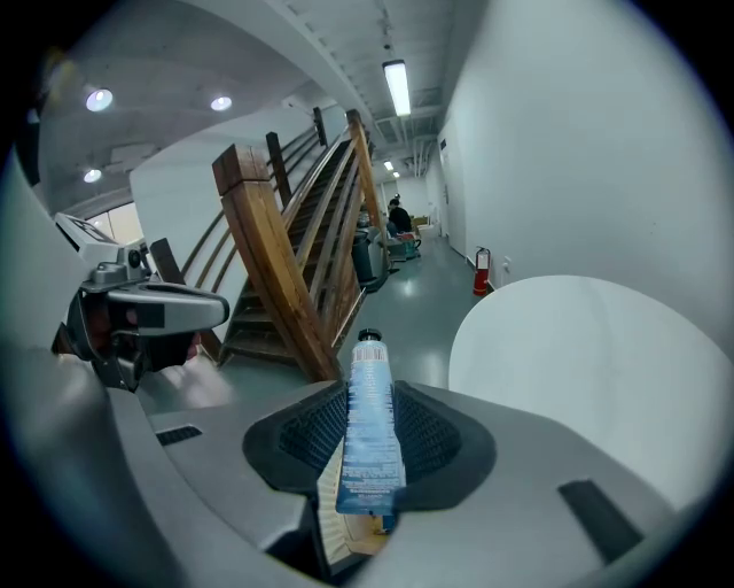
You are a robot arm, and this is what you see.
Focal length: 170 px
Input: If I'm looking through this camera, how far away is the tube at <371, 435>?
Output: Close to 0.3 ft.
Input: If I'm looking through this camera, how far away is the point at <427, 151>?
Output: Close to 11.7 ft.
Input: If I'm looking through this camera, how far away is the point at <421, 337>?
Output: Close to 4.4 ft.
Input: If I'm looking through this camera, how far away is the point at <437, 432>?
Output: Close to 0.2 ft.
Input: If I'm looking through this camera, how far away is the point at <376, 309>?
Output: Close to 6.1 ft.
Input: If I'm looking through this camera, how far away is the point at <481, 288>?
Output: Close to 5.2 ft.
Input: Give the range difference of the point at <356, 180> relative to the point at <325, 442>.
Output: Something like 6.6 ft.
